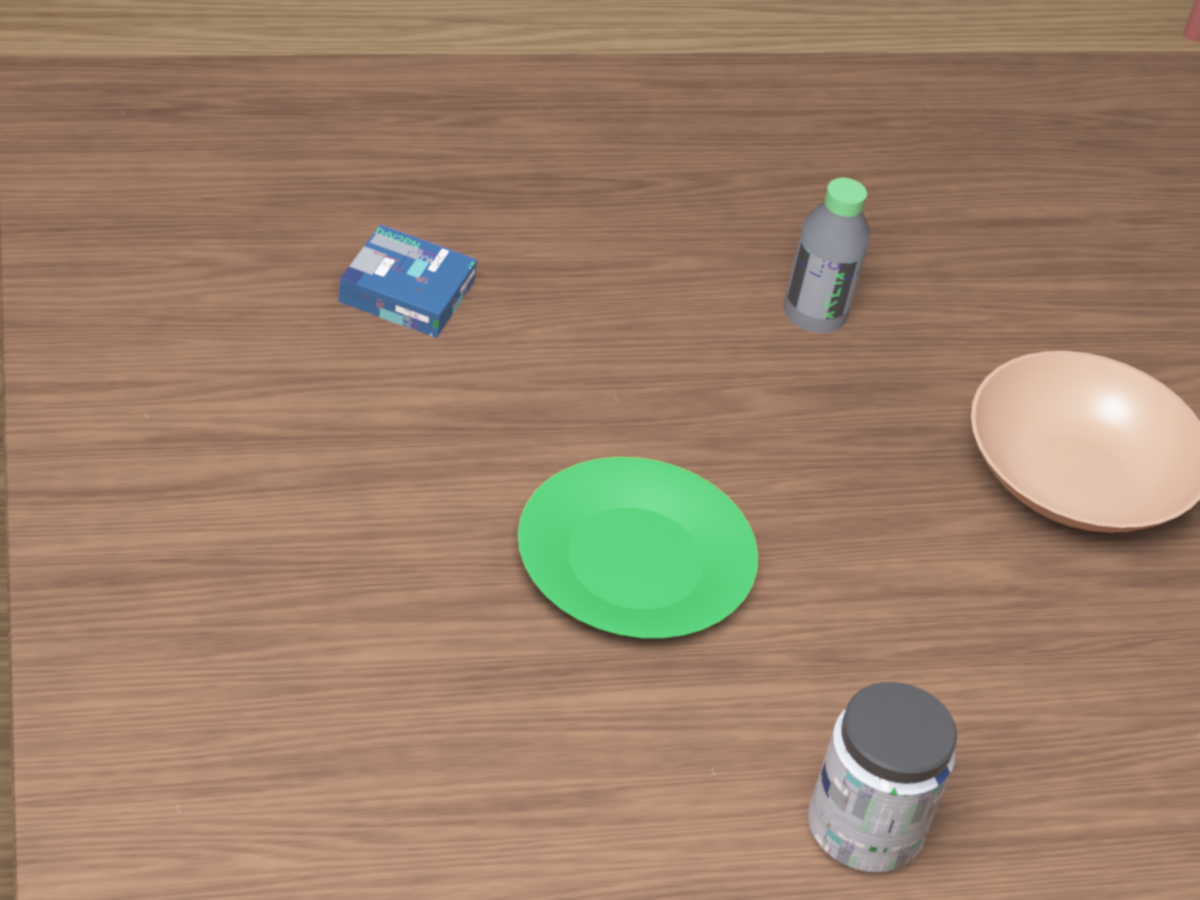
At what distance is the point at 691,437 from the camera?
1844mm

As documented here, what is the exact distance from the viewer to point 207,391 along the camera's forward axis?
181.1 cm

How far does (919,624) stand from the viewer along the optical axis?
5.717 feet

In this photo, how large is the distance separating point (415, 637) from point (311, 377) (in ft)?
0.852

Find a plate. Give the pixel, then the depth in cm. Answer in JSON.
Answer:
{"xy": [638, 547], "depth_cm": 175.3}

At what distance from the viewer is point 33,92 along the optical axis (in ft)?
6.642

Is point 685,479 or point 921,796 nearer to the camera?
point 921,796

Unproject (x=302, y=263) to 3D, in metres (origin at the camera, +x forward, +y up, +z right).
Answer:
(1.922, 0.146, -0.233)

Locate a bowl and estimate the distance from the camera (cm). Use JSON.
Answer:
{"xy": [1088, 441], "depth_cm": 189.3}

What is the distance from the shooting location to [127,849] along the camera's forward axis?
152.4cm

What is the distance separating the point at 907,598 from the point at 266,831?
0.498m

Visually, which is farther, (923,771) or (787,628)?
(787,628)

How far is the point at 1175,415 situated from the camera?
74.00 inches

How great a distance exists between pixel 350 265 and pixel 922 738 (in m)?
0.623

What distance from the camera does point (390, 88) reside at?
209.1 cm

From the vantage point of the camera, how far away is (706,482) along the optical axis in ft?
5.865

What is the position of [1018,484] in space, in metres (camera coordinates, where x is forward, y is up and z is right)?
(1.845, -0.026, 0.315)

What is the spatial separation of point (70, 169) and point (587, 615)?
23.73 inches

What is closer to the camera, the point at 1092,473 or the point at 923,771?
the point at 923,771
